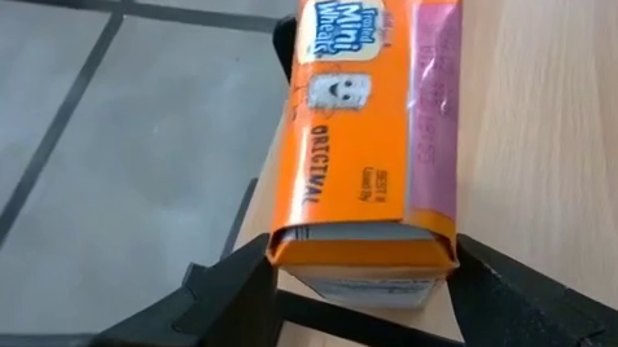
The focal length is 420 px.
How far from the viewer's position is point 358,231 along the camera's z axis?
0.257ft

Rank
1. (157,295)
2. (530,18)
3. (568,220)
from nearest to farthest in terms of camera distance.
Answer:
(568,220) → (530,18) → (157,295)

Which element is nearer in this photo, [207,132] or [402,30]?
[402,30]

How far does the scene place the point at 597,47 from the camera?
0.214 metres

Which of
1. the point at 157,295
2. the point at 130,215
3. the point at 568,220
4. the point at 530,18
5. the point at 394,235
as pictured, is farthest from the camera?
the point at 130,215

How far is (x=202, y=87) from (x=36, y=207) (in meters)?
0.731

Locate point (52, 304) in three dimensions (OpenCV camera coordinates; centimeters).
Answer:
(-82.7, 42.5, 137.6)

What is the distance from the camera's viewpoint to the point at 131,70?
169.2cm

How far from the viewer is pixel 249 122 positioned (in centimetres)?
148.1

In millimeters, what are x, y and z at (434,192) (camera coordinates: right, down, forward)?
(23, 4, 77)

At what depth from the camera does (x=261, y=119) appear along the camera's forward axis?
147.5 cm

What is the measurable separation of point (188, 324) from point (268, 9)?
174.4cm

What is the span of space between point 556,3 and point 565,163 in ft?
0.326

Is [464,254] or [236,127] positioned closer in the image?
[464,254]

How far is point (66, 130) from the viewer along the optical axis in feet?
5.397

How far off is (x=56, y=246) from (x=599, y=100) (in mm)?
1631

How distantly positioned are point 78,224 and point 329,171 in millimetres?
1609

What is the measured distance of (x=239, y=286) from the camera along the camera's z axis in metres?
0.074

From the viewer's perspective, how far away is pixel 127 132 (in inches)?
62.04

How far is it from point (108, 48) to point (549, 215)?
6.276 ft

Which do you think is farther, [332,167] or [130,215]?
[130,215]

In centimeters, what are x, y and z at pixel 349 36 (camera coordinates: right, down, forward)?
(0.8, -2.9, 8.8)

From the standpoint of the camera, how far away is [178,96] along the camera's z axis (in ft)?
5.217
